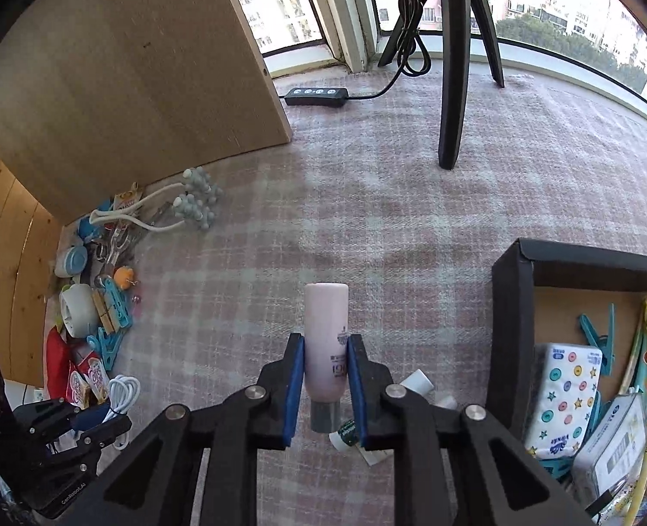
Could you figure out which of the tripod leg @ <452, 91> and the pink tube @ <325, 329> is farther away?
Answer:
tripod leg
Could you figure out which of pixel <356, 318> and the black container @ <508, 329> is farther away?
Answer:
pixel <356, 318>
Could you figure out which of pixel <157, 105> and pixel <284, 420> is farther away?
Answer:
pixel <157, 105>
